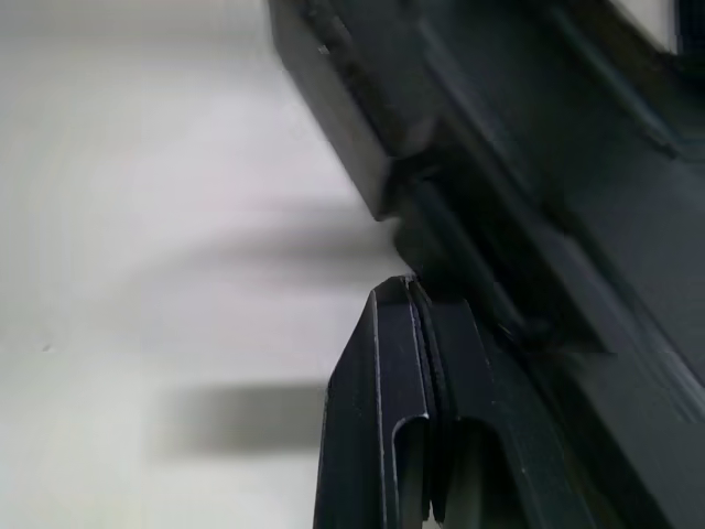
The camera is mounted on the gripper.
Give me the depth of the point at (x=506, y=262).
Approximately 2.7 inches.
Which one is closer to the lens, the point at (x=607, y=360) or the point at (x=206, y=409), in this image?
The point at (x=607, y=360), it seems.
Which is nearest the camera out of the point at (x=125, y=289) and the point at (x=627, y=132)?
The point at (x=627, y=132) is closest.
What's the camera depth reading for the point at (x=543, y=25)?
Close to 3.0 inches.
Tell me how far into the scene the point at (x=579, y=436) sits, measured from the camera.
2.4 inches from the camera.
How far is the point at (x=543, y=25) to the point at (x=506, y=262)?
I get 1.7 inches.
